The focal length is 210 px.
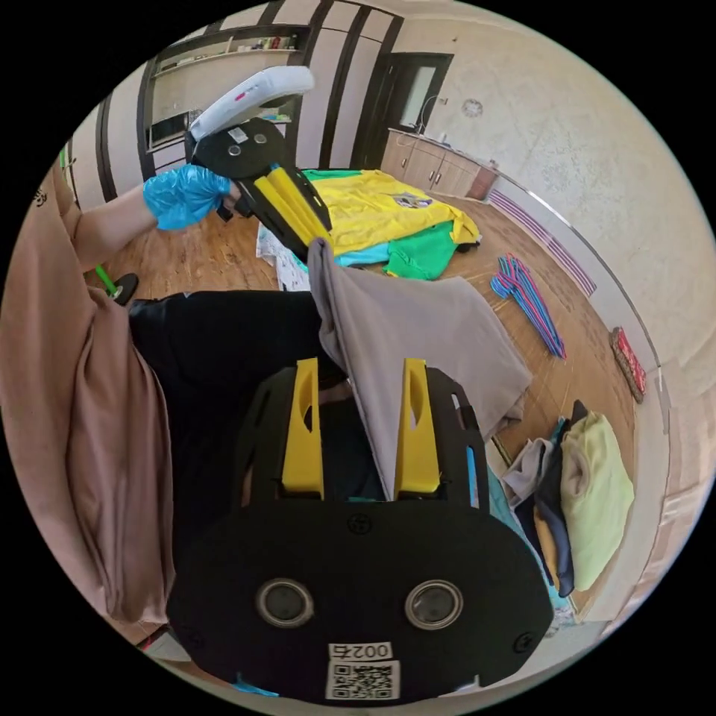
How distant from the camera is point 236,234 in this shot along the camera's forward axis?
1531 mm

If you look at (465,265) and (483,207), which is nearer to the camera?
(465,265)

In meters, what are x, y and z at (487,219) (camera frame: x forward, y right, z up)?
(1.290, 1.055, 1.173)

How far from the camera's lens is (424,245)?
0.621 m

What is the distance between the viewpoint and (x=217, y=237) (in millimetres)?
1479

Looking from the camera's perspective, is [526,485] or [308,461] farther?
[526,485]

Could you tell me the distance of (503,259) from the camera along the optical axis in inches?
33.16

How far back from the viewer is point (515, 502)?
1.055ft

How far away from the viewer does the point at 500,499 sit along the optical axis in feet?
1.162

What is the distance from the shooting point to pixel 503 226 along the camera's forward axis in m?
1.356

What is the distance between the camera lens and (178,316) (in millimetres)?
239

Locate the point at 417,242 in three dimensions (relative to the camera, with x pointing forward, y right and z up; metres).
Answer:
(0.610, 0.192, 0.394)

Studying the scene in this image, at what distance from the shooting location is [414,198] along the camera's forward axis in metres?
0.804

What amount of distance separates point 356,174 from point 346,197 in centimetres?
39.0

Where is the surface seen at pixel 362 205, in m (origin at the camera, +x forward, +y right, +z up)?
(0.664, 0.014, 0.595)

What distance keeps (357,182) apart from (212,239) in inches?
60.53

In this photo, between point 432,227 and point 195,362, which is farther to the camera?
point 432,227

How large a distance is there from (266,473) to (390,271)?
55.7 centimetres

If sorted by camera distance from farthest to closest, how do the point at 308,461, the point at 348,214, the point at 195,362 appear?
the point at 348,214
the point at 195,362
the point at 308,461

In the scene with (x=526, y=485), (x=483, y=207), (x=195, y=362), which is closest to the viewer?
(x=195, y=362)

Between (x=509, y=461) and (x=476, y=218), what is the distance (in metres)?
1.612

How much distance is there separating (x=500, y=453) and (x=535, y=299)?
747 mm

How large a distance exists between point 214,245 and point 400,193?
161.9cm
